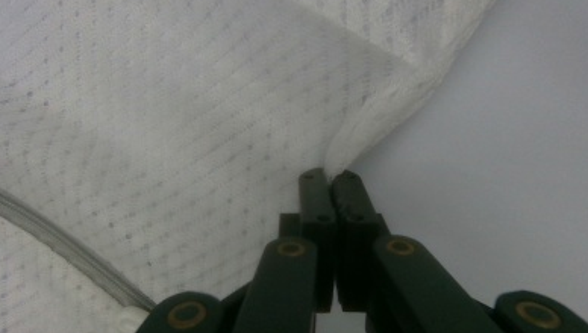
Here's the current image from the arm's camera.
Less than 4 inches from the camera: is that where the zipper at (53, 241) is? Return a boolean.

false

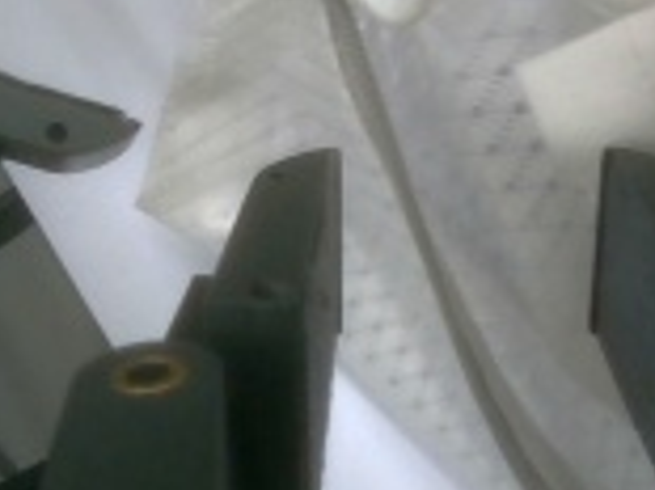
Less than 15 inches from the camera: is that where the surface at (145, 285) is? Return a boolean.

true

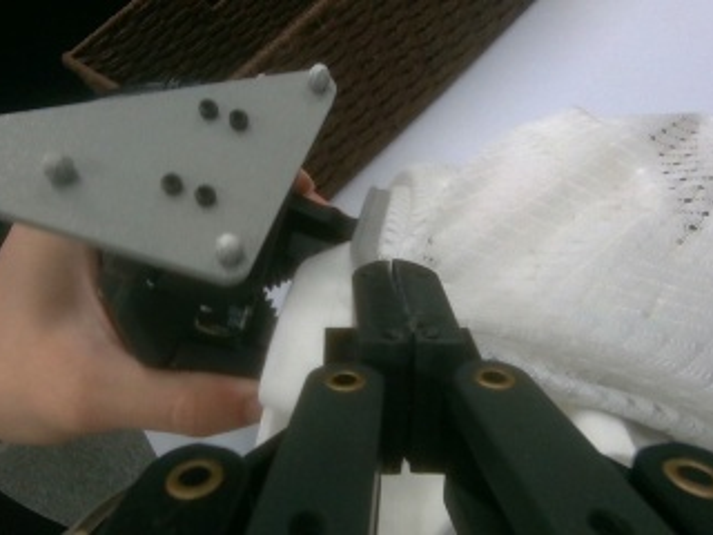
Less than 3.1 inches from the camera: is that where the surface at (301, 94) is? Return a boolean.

false

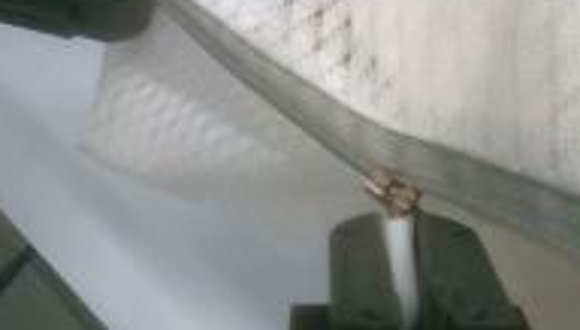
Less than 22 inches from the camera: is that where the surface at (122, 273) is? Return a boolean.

true

